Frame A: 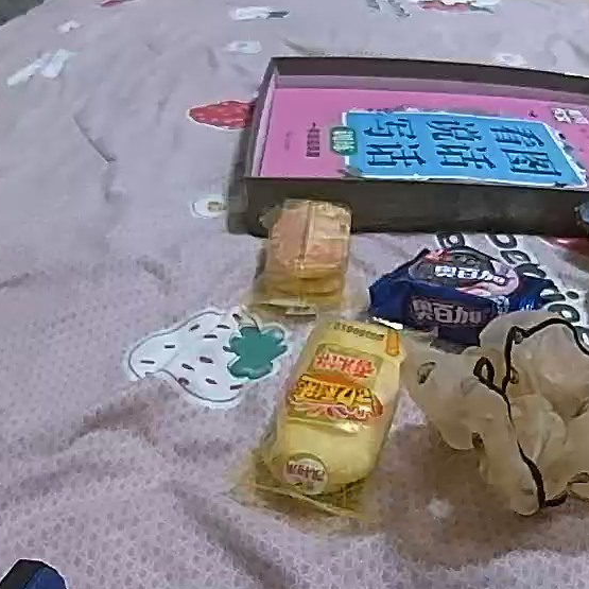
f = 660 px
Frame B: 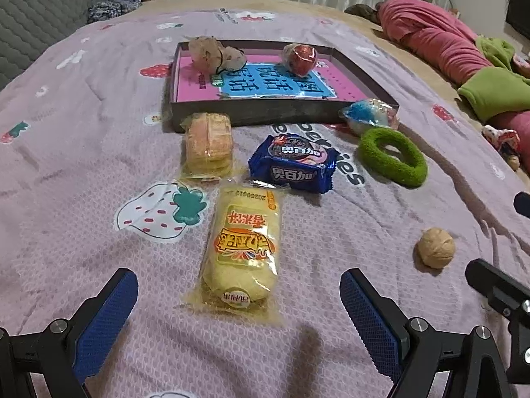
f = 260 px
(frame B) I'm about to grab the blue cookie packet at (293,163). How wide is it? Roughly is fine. I'd put it at 71 mm.
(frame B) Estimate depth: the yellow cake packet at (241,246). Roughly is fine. It's about 148 mm away.
